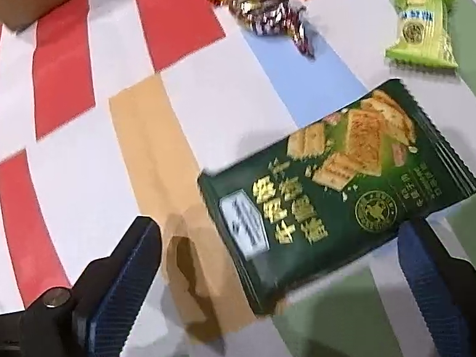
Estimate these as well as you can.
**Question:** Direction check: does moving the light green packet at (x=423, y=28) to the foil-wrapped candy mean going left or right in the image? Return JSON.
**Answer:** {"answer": "left"}

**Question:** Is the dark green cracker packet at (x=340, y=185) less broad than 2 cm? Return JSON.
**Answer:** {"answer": false}

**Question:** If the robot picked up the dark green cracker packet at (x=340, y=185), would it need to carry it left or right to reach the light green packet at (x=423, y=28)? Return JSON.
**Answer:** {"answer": "right"}

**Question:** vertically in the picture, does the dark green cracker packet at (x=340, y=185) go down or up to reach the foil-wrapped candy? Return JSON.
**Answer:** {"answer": "up"}

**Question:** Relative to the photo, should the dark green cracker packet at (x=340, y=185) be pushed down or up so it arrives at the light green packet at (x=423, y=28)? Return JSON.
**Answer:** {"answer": "up"}

